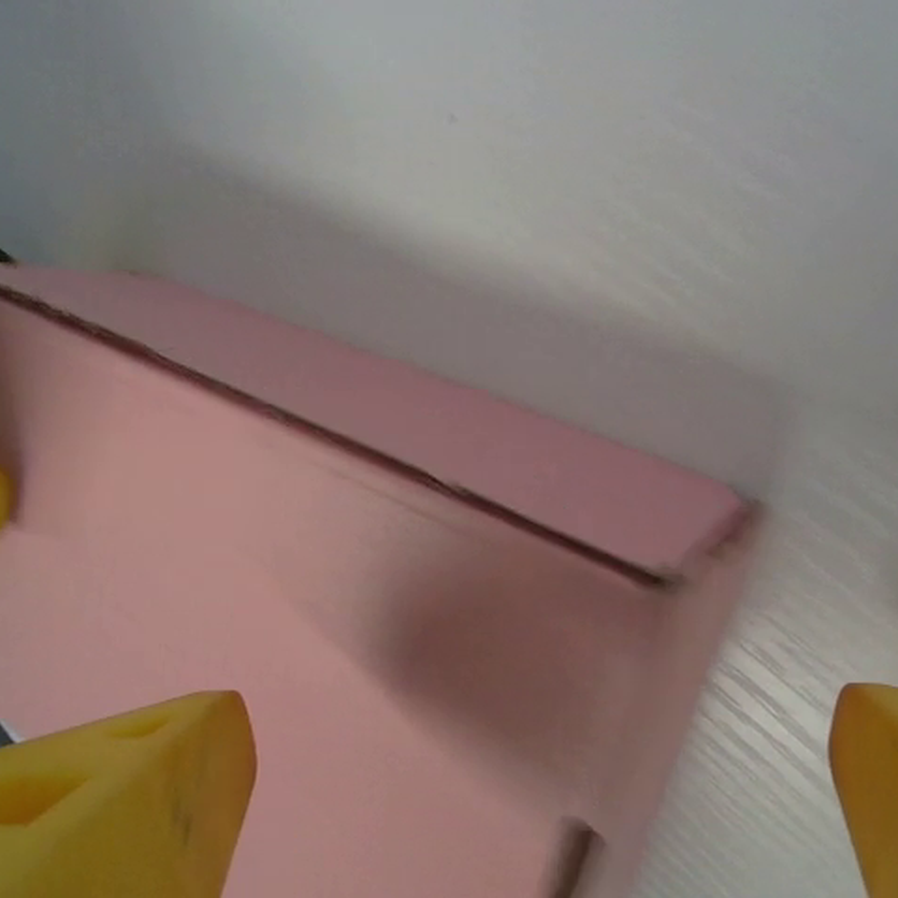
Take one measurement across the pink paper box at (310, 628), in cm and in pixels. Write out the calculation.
Real size: about 13.4 cm
Endpoints: (14, 522), (675, 758)
Size in the image = sqrt((675 - 14)^2 + (758 - 522)^2) = 702 px
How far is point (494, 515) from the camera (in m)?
0.092
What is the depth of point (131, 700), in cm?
13.8
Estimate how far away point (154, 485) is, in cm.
11.9
